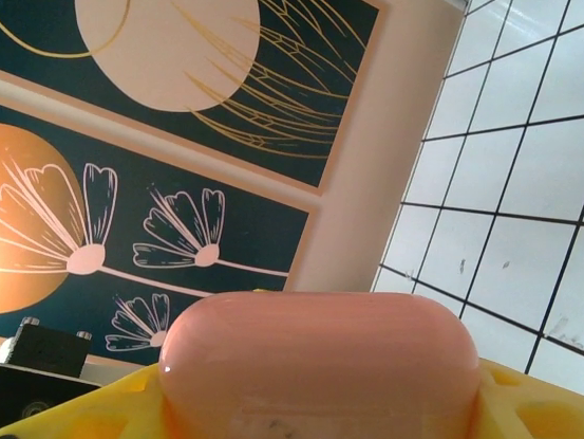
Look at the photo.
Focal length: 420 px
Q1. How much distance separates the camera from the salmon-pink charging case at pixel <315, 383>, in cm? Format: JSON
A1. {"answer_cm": 7}

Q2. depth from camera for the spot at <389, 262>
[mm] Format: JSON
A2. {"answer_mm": 615}

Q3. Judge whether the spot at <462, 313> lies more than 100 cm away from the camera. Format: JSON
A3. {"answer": false}

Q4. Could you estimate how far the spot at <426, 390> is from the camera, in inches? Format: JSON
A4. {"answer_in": 3}

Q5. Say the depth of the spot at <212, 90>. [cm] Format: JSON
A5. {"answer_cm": 64}

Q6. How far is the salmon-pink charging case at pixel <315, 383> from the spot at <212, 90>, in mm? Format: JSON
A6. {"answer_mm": 620}

